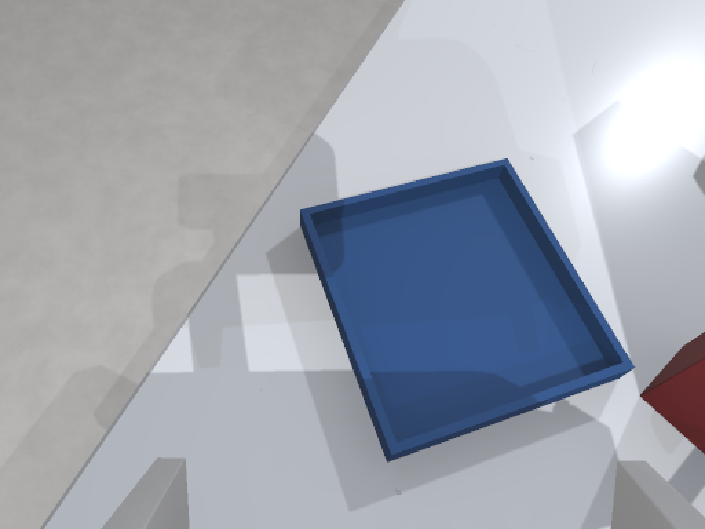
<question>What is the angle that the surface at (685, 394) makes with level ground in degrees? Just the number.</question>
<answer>90</answer>
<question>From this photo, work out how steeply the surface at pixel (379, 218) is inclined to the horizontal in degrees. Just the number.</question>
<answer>0</answer>
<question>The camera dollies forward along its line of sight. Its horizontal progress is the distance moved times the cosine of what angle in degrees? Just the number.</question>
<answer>60</answer>
